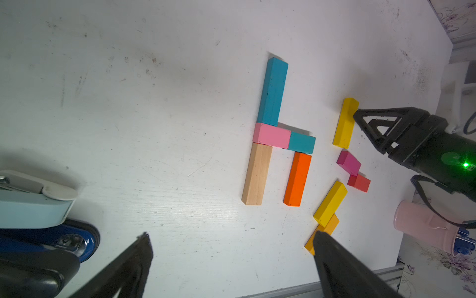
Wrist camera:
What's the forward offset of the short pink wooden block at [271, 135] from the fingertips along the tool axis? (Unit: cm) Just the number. 17.3
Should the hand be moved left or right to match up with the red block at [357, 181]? right
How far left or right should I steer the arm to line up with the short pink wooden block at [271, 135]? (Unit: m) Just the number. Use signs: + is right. 0.055
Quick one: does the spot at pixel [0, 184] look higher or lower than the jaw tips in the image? higher
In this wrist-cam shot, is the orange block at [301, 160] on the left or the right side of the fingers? right
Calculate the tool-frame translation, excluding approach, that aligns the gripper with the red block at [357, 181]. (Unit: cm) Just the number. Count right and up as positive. (27.2, -14.4)
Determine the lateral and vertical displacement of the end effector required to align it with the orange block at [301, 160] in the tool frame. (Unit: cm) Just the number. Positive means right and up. (11.5, -6.4)
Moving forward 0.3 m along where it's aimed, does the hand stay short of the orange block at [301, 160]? no
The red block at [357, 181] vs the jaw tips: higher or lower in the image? higher
